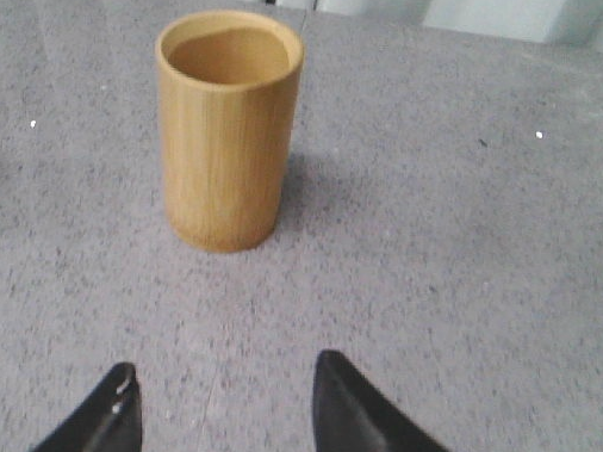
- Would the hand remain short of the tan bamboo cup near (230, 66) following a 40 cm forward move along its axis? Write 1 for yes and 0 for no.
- 0
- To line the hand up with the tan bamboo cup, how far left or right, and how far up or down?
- Left 0.0 cm and up 4.5 cm
